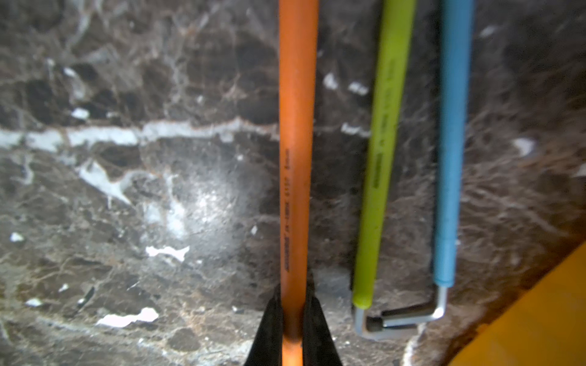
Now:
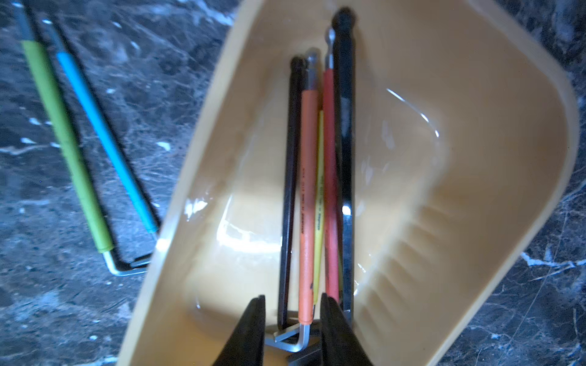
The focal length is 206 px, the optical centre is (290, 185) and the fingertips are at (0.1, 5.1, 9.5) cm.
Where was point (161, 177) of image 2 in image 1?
[487, 199]
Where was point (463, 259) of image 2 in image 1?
out of view
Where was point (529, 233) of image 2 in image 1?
out of view
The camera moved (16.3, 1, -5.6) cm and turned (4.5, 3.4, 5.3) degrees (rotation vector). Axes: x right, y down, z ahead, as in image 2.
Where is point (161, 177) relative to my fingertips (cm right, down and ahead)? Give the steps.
Match in image 1: (487, 199)
Lens distortion: small
With the camera's turn undone = (487, 199) rotated by (-4.5, -3.4, -5.3) degrees = (467, 197)
Parallax in x = 467 - 161 = 306 px
Pixels from centre = 467 - 290 = 177 px
Depth = (focal length · move right - pixels from centre · move ahead) / parallax = (206 · 16.3 - 177 · (-5.6)) / 306 = (3357.8 - (-991.2)) / 306 = 4349 / 306 = 14.2 cm
Right of the camera = (x - centre x) · depth / focal length = (161 - 290) · 14.2 / 206 = -8.9 cm
Down from the camera = (y - centre y) · depth / focal length = (177 - 185) · 14.2 / 206 = -0.6 cm
Offset = (right, down, depth) - fingertips = (-8.9, -0.6, 14.2) - (0.1, 5.1, 9.5) = (-9.0, -5.7, 4.7) cm
Is that point where the fingertips would close? no
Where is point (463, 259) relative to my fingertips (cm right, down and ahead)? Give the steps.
Match in image 1: out of view, so can't triangulate
Estimated depth ≈ 12.4 cm
Right of the camera ≈ 10.5 cm
Down from the camera ≈ 4.1 cm
Offset = (right, down, depth) - fingertips = (10.5, 4.1, 12.4) - (0.1, 5.1, 9.5) = (10.4, -1.0, 2.9) cm
Is that point where the fingertips would close? no
